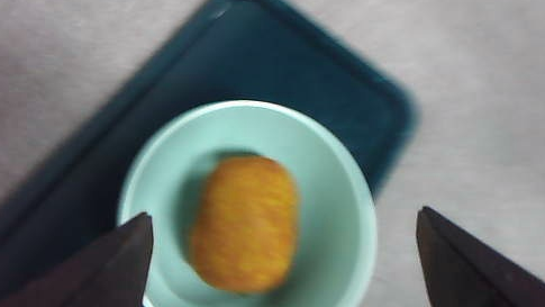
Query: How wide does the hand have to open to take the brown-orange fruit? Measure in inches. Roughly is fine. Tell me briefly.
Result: The estimated width of the brown-orange fruit is 2 inches.
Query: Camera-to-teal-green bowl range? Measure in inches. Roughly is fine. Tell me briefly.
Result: The teal-green bowl sits 10 inches from the camera.
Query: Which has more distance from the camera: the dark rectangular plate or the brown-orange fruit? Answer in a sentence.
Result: Of the brown-orange fruit and the dark rectangular plate, the one with the larger depth is the dark rectangular plate.
